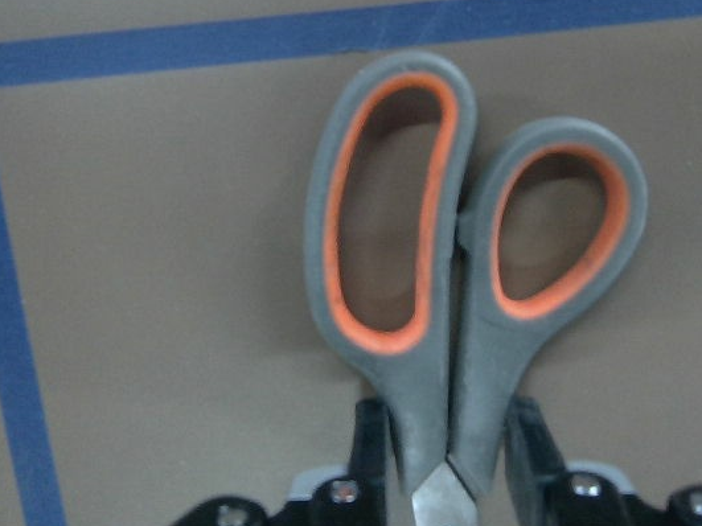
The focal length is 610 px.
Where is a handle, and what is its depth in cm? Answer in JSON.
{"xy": [402, 361], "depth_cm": 14.2}
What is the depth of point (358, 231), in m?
0.150
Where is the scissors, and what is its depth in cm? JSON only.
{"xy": [446, 416], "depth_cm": 14.8}
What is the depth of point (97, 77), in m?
0.142
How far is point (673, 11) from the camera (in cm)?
14.9
